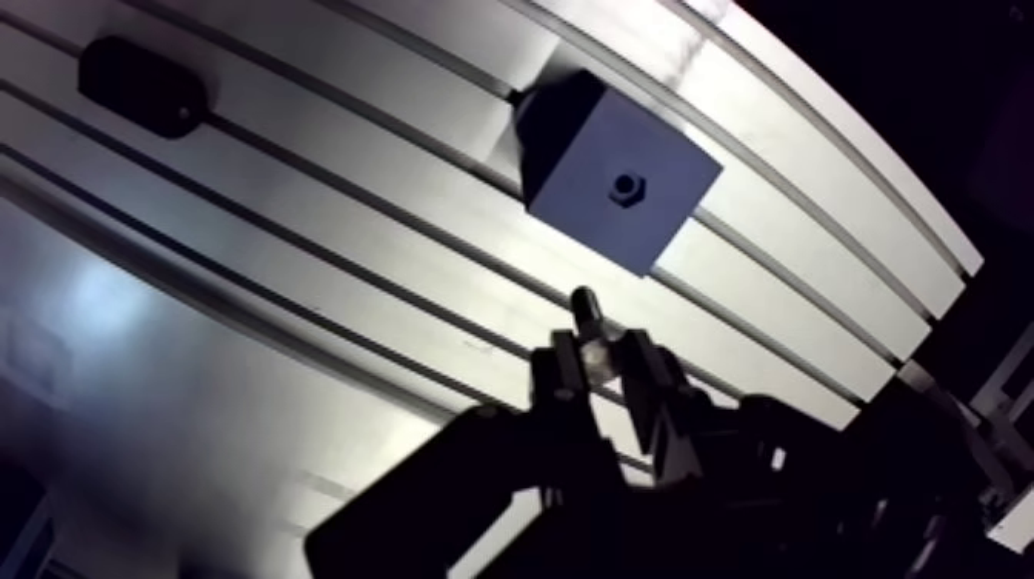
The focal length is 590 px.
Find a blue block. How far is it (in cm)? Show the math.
Location: (616, 174)
Edge pixels: (554, 228), (638, 102)
Span in the image = sqrt((638 - 554)^2 + (228 - 102)^2) = 151 px
True span: about 7.6 cm
Depth = focal length * true span / span in the image = 590 * 7.6 / 151 = 29.7 cm
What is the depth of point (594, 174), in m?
0.283
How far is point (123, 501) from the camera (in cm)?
49.9
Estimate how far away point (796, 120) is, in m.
0.333
